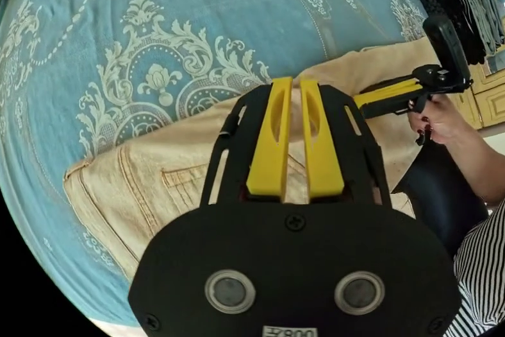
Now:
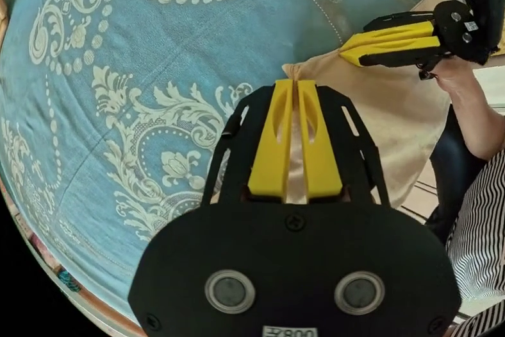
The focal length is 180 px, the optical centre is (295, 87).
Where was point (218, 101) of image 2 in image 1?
[215, 44]
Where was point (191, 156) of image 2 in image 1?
[174, 75]
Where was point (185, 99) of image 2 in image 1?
[192, 35]
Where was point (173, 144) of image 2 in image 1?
[165, 61]
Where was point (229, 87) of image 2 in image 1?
[228, 39]
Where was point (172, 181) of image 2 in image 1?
[145, 89]
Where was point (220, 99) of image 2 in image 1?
[218, 44]
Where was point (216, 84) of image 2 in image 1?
[219, 33]
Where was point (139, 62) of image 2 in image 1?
[173, 2]
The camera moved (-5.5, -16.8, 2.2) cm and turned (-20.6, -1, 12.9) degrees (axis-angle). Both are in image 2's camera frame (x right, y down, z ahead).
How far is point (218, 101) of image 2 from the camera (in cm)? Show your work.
Match in image 1: (215, 44)
Lens distortion: too large to triangulate
Depth ≈ 24.7 cm
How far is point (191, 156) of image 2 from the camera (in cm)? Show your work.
Match in image 1: (174, 75)
Lens distortion: too large to triangulate
Depth ≈ 22.7 cm
